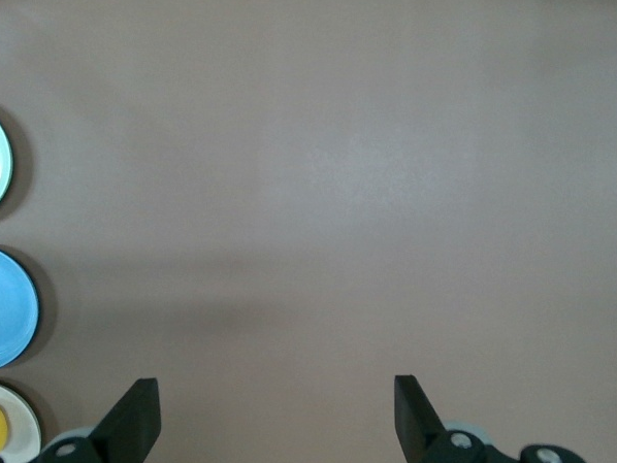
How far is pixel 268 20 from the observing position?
59.8cm

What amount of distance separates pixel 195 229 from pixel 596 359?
0.678 meters

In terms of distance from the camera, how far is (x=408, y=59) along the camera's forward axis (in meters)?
0.606

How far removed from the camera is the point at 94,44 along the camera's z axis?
1.954 feet

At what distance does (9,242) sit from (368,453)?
664mm

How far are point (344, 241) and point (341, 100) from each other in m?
0.216

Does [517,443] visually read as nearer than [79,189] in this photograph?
No

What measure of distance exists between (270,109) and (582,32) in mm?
487

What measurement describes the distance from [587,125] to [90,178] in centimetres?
77.2

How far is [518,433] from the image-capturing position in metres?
0.650

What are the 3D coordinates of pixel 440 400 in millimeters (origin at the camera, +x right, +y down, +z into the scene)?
(214, 275, 644)

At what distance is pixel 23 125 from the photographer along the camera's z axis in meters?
0.601

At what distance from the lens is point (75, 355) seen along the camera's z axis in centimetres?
62.6

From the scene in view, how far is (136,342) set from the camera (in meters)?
0.628

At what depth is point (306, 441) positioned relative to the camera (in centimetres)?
64.4

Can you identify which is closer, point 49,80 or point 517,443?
point 49,80

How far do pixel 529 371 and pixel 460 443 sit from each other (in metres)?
0.653

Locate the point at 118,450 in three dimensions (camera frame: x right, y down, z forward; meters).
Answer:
(-0.056, 0.064, 0.114)

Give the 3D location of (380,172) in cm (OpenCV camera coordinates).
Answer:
(11.0, -9.0, 61.7)

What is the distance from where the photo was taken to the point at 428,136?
0.615 metres
